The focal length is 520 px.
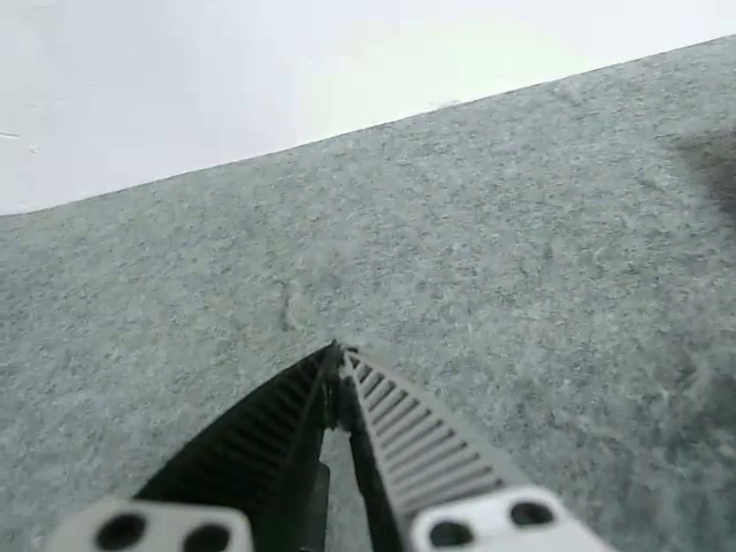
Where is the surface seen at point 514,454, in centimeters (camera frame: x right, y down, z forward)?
(5.6, 6.8, 19.9)

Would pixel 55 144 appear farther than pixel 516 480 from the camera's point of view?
Yes

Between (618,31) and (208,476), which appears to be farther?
(618,31)

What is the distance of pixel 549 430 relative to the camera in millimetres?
202

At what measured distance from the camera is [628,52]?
1.318 ft

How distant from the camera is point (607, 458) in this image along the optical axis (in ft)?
0.619

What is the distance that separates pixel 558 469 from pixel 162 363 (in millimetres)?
209

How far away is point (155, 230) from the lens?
1.316ft

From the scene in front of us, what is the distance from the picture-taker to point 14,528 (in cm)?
23.3

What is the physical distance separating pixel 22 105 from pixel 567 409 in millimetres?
463

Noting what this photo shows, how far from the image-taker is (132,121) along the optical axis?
0.434m

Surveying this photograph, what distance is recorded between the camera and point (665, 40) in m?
0.397

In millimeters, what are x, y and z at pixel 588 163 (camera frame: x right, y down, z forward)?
(137, -70, 322)

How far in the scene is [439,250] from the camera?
0.979 ft

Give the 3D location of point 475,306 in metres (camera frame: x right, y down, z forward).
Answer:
(0.054, 0.015, 0.260)

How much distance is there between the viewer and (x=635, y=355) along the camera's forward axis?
0.709ft

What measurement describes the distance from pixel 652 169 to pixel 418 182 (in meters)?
0.142

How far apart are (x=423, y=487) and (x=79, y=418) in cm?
25.1

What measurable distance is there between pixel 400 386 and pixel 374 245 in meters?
0.209

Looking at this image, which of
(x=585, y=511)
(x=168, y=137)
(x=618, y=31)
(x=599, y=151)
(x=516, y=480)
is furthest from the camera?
(x=168, y=137)

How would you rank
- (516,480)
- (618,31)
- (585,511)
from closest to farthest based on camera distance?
(516,480)
(585,511)
(618,31)

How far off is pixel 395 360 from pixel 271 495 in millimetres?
165

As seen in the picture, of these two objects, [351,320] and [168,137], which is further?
[168,137]
